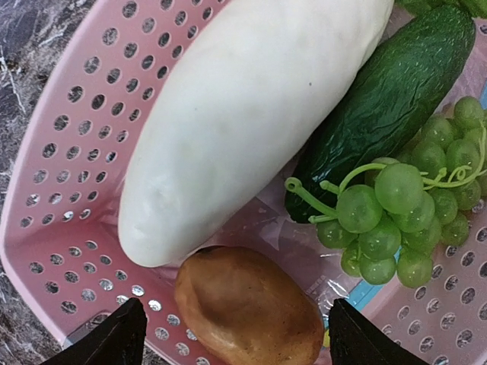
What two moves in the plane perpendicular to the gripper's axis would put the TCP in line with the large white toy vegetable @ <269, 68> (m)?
right by 0.011 m, up by 0.087 m

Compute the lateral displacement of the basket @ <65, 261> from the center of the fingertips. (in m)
left by 0.101 m

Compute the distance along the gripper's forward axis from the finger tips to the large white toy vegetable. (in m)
0.032 m

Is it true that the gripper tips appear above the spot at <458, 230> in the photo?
no

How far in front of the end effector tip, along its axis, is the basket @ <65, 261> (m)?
0.031 m

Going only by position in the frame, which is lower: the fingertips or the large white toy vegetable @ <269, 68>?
the fingertips

